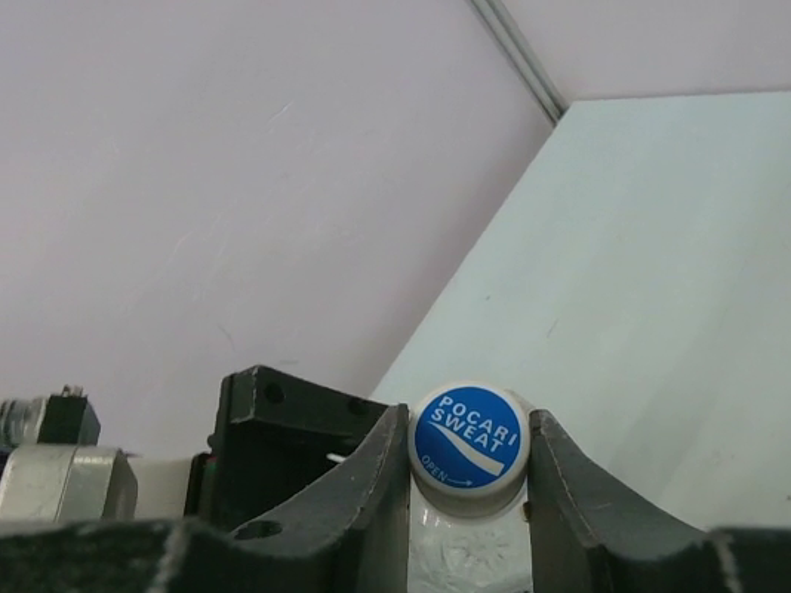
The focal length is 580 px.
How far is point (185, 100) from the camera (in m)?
0.685
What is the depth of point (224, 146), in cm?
72.3
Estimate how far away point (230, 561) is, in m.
0.039
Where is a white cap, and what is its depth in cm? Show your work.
Pixel: (468, 432)
Opposite edges: (468, 383), (468, 518)
Size in pixels = 518 − 383 = 135 px
Physical size ≈ 3.1 cm
Depth = focal length × physical size ÷ size in pixels = 580 × 3.1 ÷ 135 = 13.3 cm
